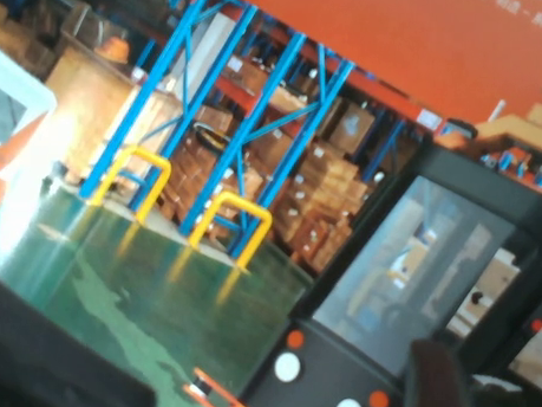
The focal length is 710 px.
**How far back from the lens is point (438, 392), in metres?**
Approximately 0.096m

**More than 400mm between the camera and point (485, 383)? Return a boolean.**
False

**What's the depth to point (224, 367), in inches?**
Approximately 8.4in

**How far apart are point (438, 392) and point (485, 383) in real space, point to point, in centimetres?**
Approximately 10.0cm

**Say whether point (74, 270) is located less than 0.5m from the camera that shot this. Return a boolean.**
True

